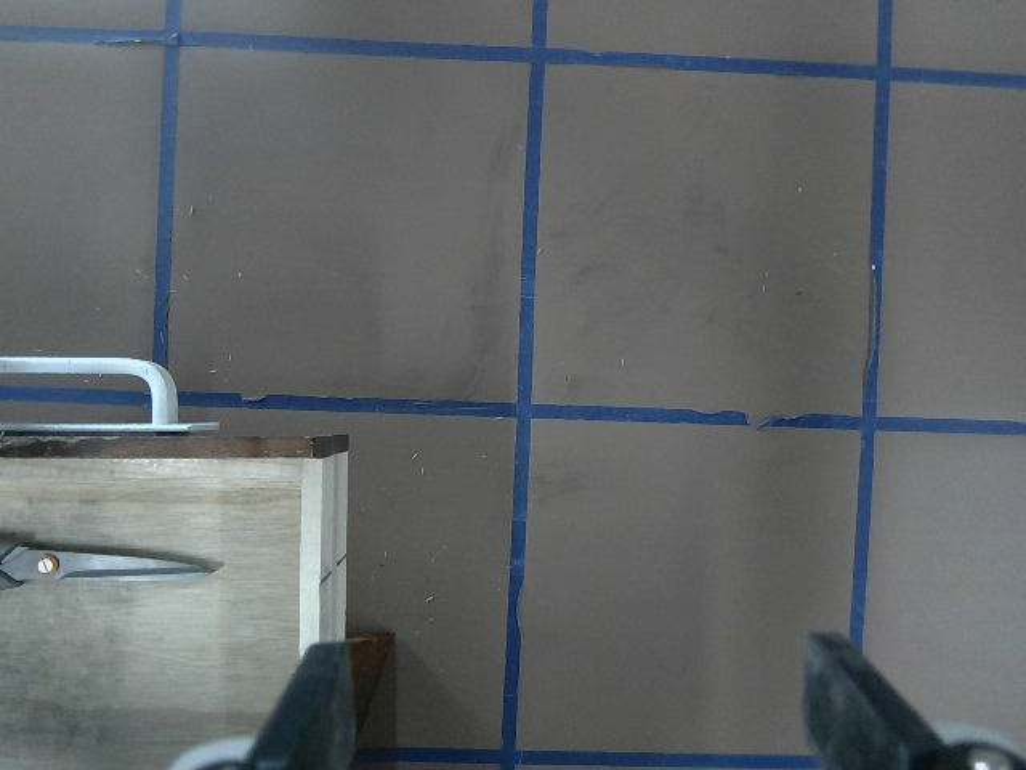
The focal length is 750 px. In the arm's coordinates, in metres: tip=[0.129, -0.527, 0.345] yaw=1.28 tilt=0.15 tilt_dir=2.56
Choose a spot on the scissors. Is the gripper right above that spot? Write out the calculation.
Scissors: pixel (23, 562)
Going straight down, the gripper lands at: (518, 490)
Gap right in the image ≈ -0.252 m
Gap up in the image ≈ -0.016 m
Image right, in the arm's axes = (cos(yaw), sin(yaw)) = (cos(1.28), sin(1.28)) = (0.287, 0.958)
Image up, in the arm's axes = (-sin(yaw), cos(yaw)) = (-0.958, 0.287)
Move = gap right × image right + gap up × image up = -0.252 × (0.287, 0.958) + (-0.016) × (-0.958, 0.287) = (-0.057, -0.246) m
Goal = tip + move = (0.129, -0.527) + (-0.057, -0.246) = (0.072, -0.773) m
Length of the move = √((-0.057)² + (-0.246)²) = 0.253 m
Lined up (within 0.02 m)? 0.253 ≥ 0.02, so no
